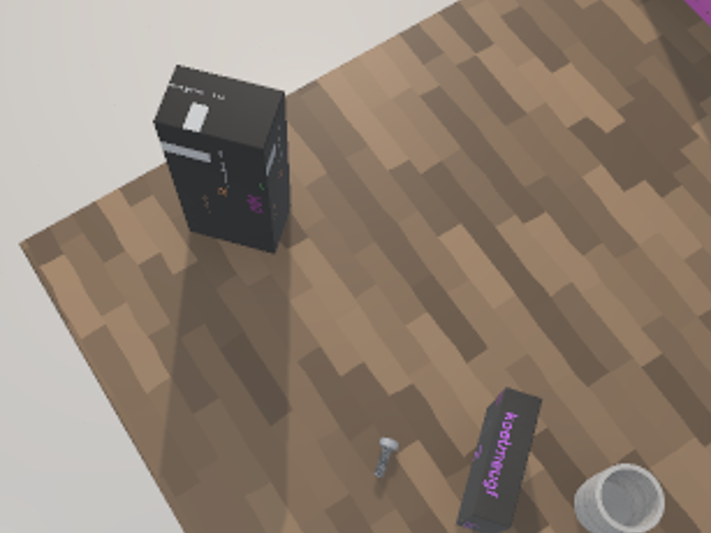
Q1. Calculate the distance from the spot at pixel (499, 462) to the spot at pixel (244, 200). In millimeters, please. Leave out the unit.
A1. 280

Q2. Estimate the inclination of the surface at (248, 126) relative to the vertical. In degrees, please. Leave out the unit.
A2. 90

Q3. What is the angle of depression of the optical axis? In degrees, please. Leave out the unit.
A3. 67

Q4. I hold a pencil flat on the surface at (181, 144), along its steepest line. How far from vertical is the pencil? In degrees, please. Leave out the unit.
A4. 0

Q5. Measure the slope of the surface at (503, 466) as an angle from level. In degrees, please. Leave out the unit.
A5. 0

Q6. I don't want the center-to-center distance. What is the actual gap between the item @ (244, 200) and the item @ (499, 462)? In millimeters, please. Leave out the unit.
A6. 229

